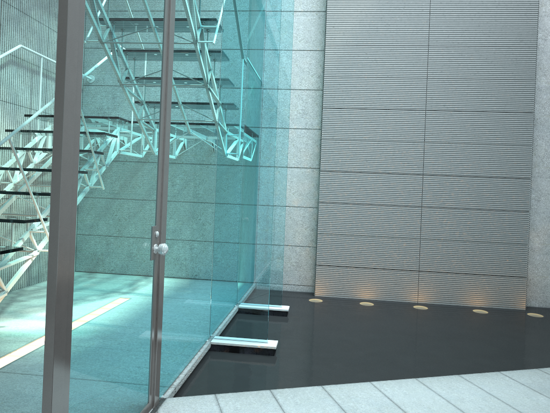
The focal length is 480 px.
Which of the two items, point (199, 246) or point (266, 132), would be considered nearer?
point (199, 246)

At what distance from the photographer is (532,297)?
4.66 metres

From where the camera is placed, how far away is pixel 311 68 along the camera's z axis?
4.90 metres

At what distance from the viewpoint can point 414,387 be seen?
243 cm

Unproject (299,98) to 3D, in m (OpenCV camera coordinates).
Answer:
(0.25, -0.95, 4.91)

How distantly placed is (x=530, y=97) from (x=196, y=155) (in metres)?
3.49

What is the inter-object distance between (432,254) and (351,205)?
2.99ft

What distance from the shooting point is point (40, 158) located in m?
4.10

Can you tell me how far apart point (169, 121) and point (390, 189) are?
9.79ft

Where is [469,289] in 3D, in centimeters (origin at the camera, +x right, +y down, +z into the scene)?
(186, 95, 455)

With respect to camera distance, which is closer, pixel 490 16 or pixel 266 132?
pixel 266 132

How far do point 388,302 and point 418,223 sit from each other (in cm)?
82

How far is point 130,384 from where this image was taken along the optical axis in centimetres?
184

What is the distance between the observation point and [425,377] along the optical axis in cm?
257

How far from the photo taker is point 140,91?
1.82 m

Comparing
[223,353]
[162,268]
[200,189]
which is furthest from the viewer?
[223,353]

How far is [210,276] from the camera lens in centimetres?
305

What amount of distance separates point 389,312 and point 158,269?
8.90 ft

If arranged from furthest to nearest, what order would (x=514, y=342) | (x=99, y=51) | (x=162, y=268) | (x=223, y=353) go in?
1. (x=514, y=342)
2. (x=223, y=353)
3. (x=162, y=268)
4. (x=99, y=51)

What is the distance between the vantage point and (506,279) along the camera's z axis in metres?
4.52

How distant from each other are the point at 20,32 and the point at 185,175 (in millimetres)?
2745

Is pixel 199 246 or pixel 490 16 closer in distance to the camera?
pixel 199 246

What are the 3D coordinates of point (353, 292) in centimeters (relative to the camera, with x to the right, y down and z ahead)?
(77, 100, 466)
